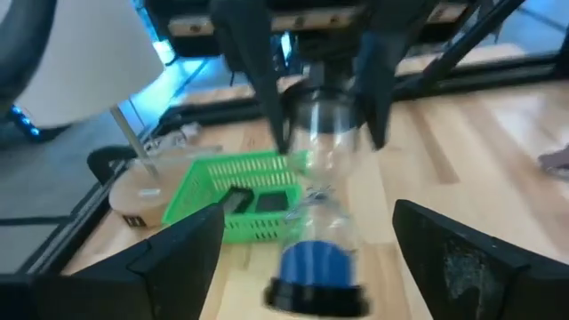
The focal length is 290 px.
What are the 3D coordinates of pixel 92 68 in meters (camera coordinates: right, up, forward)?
(-0.185, 0.091, 0.273)

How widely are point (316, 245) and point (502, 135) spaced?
0.396 metres

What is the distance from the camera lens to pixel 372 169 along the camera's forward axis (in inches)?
15.27

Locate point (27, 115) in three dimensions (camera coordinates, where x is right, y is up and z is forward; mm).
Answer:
(-261, 48, 286)

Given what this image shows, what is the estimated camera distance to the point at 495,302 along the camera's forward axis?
2.46 inches

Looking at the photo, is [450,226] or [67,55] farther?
[67,55]

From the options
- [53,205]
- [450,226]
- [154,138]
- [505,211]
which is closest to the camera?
[450,226]

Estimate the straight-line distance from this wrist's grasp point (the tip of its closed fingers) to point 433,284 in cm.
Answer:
4.5

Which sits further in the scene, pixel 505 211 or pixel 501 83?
pixel 501 83

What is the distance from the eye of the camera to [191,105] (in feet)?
2.091

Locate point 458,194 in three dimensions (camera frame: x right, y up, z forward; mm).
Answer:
(197, -36, 327)

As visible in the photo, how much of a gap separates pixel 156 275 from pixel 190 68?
373.3cm

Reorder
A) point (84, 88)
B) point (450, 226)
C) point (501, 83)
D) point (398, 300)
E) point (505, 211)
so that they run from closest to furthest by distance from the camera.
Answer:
point (450, 226), point (398, 300), point (84, 88), point (505, 211), point (501, 83)

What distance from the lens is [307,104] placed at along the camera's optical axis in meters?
0.134

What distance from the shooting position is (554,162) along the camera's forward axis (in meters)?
0.315

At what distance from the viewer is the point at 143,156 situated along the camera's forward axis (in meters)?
0.400

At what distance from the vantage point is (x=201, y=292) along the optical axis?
0.085 m

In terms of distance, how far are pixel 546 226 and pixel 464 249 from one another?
293 mm

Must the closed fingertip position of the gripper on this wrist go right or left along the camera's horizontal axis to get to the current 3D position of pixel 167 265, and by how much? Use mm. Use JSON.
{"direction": "left", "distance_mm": 37}

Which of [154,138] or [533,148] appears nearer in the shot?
[533,148]

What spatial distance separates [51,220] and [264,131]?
2066mm

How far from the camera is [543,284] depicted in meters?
0.052

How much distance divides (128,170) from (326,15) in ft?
1.338

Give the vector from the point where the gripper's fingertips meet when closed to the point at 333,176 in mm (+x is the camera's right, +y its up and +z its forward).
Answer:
(11, 13, 18)

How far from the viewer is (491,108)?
1.431 feet

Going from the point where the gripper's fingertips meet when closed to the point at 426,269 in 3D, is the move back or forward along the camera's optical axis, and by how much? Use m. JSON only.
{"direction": "back", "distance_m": 0.023}

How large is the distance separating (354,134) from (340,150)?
0.012 metres
